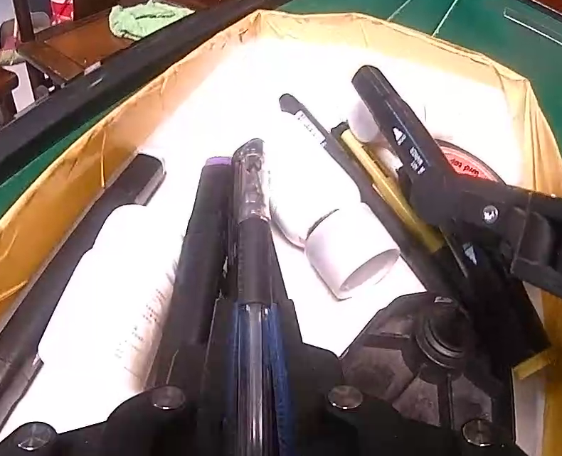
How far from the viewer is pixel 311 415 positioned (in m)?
0.077

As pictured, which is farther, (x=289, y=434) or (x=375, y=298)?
(x=375, y=298)

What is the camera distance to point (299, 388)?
84 millimetres

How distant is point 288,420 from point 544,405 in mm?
102

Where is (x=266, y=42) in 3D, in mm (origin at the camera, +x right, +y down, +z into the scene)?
(-8, -120, 265)

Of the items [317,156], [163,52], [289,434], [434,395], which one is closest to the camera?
[289,434]

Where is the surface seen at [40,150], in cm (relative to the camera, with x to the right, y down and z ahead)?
(-11.7, -3.7, 18.8)

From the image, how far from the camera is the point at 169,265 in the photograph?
133 mm

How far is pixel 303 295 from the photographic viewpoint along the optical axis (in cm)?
15.5

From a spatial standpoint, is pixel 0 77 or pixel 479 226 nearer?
pixel 479 226

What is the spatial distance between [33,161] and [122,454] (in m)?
0.168

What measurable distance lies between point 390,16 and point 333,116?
0.214m

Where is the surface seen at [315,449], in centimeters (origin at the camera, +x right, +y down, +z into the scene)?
(0.7, 4.0, 7.1)

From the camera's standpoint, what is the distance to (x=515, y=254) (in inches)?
4.14

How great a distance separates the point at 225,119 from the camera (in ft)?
0.688

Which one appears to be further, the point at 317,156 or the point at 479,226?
the point at 317,156

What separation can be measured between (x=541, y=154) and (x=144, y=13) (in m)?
0.900

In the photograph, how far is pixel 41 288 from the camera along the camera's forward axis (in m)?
0.128

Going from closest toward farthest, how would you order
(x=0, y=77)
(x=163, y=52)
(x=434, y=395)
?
(x=434, y=395) < (x=163, y=52) < (x=0, y=77)

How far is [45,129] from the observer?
190mm

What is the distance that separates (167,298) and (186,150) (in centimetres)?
8.6

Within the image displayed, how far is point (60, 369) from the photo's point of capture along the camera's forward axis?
0.105 m

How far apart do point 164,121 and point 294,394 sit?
0.149 m
